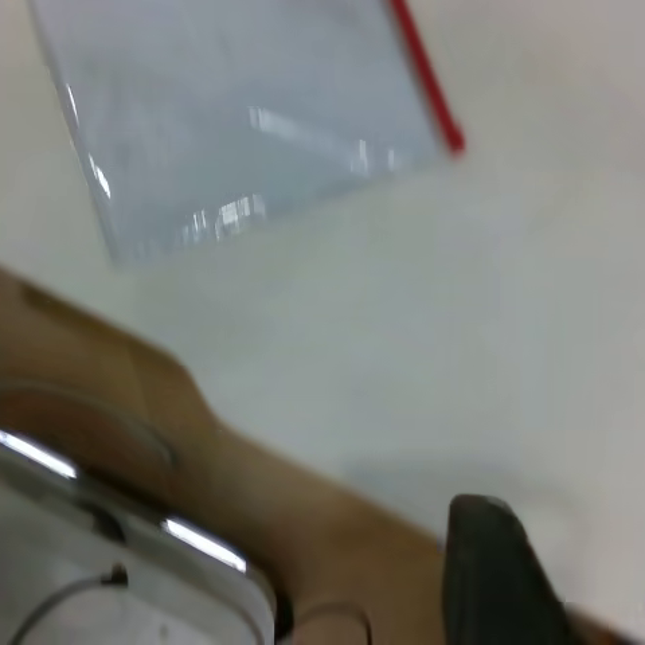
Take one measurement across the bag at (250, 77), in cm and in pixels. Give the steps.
Physical size ≈ 23.3 cm
Edge pixels: (72, 137), (413, 24)
Size in pixels = √((413 − 72)² + (137 − 24)²) = 359 px
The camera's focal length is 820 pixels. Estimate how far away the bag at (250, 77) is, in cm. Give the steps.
Depth = focal length × physical size / size in pixels = 820 × 23.3 / 359 = 53.2 cm
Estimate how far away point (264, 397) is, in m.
0.513
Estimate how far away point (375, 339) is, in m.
0.510
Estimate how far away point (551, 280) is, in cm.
50.5
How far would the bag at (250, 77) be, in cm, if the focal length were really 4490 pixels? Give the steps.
Depth = focal length × physical size / size in pixels = 4490 × 23.3 / 359 = 291.4 cm
